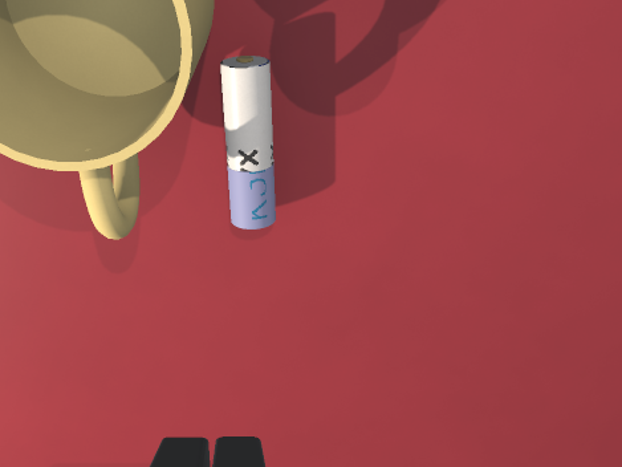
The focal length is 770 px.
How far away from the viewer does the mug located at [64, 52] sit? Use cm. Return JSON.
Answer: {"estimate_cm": 28.8}
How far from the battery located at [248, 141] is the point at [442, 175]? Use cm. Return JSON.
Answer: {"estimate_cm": 8.3}
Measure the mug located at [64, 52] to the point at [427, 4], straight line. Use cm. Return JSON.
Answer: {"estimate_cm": 13.7}
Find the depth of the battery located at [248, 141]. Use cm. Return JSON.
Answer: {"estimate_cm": 29.0}
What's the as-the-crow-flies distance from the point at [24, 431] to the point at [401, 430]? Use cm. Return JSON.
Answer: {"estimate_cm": 18.5}
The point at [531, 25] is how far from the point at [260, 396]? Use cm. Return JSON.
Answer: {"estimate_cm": 20.2}
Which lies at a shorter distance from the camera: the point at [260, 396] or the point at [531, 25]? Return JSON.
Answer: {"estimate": "point at [531, 25]"}
